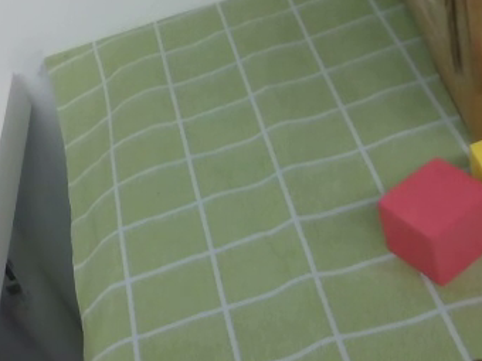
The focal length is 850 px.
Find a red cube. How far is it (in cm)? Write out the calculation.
Position in the image: (438, 217)
Opposite edges: (408, 178), (474, 261)
Span in pixels = sqrt((474 - 408)^2 + (261 - 178)^2) = 106 px
True span ≈ 5.3 cm
Depth = focal length * true span / span in pixels = 850 * 5.3 / 106 = 42.5 cm
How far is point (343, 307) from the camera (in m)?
0.44
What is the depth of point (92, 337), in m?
0.49
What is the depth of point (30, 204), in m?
0.80
